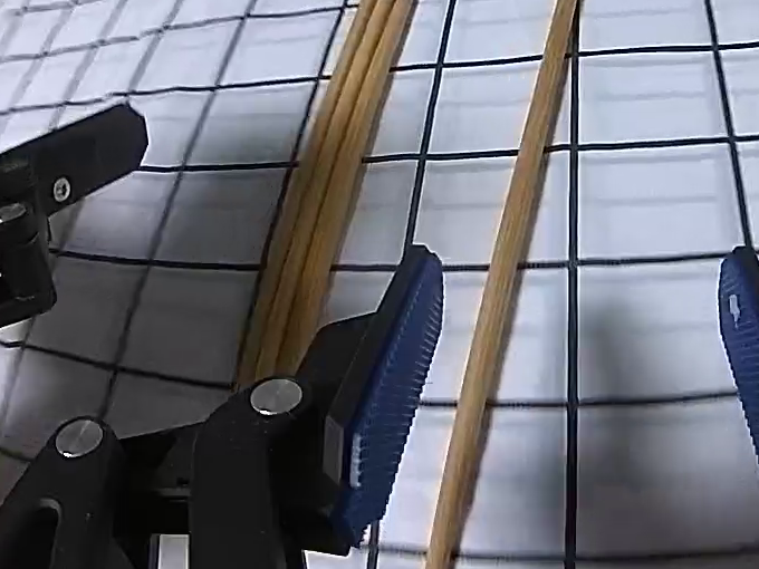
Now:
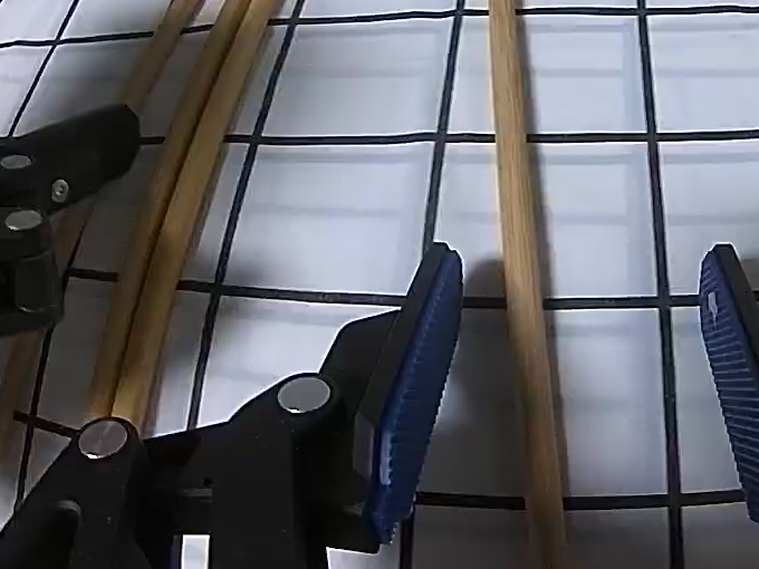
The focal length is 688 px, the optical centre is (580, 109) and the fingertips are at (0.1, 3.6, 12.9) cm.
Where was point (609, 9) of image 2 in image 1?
[682, 47]
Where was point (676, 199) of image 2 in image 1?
[747, 183]
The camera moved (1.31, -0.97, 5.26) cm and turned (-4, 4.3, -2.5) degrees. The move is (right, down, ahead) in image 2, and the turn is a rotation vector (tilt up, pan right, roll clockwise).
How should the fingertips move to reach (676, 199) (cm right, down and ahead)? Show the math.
In image 1: (747, 183)
Lens distortion: small
With the camera's turn undone = (747, 183) rotated by (4, -4.3, 2.5) degrees = (690, 140)
Disparity in y = 140 - 199 = -59 px
Pixels from centre = 140 - 109 = 31 px
Depth = (focal length · move down - pixels from centre · move ahead) / disparity = (688 · (-0.97) - 31 · 5.26) / (-59) = (-667.36 - 163.06) / (-59) = -830.42 / (-59) = 14.1 cm
Right of the camera = (x - centre x) · depth / focal length = (676 - 580) · 14.1 / 688 = 2.0 cm
Down from the camera = (y - centre y) · depth / focal length = (199 - 109) · 14.1 / 688 = 1.8 cm
From the fingertips = (right, down, depth) - fingertips = (2.0, 1.8, 14.1) - (0.1, 3.6, 12.9) = (1.9, -1.8, 1.2) cm
Is that point where the fingertips would close? no
